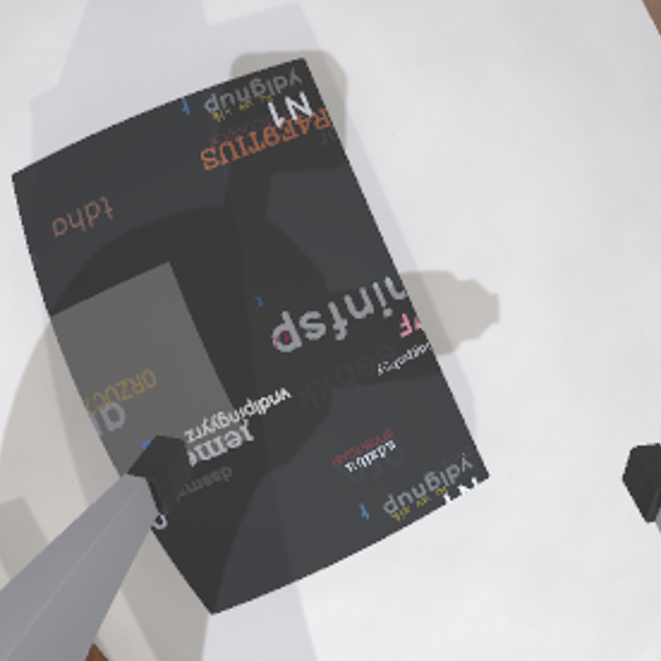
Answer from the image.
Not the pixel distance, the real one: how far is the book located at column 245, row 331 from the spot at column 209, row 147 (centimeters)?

Around 6.8cm.

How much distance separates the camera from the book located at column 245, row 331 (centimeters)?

I'd say 16.3cm.

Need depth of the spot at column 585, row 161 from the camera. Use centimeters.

The spot at column 585, row 161 sits about 19.8cm away.

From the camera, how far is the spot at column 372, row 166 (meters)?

About 0.182m from the camera.

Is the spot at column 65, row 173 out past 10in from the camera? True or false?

false

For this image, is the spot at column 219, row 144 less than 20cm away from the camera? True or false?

true

